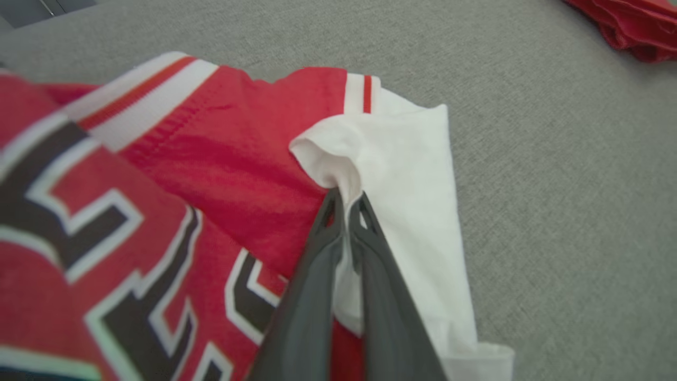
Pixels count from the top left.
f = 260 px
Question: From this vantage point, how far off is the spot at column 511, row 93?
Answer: 15.4 centimeters

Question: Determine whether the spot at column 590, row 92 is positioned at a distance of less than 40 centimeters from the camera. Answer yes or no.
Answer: Yes

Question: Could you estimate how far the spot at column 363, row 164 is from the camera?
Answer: 11.1 centimeters

